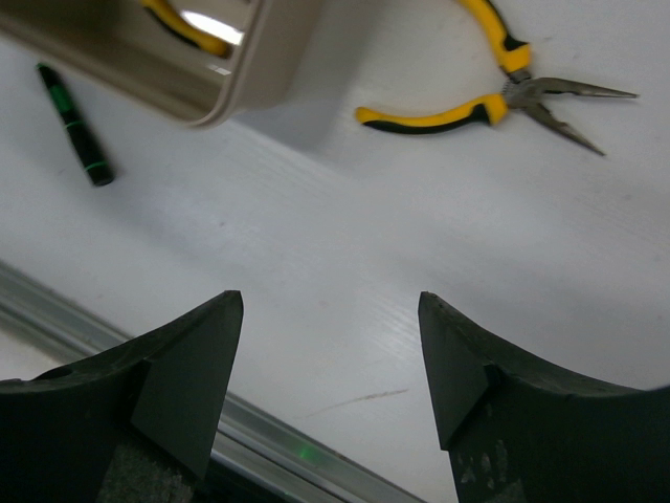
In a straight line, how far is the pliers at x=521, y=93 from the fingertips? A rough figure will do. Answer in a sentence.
From the end effector fingertips to the pliers at x=521, y=93 it is 7 inches.
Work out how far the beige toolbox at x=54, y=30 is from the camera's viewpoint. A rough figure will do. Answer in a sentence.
In this image, the depth of the beige toolbox is roughly 9 inches.
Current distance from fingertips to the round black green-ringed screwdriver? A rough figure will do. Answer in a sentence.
From the end effector fingertips to the round black green-ringed screwdriver it is 11 inches.
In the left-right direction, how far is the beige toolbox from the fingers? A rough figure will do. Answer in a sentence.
Measured left/right from the fingertips, the beige toolbox sits 6 inches to the left.
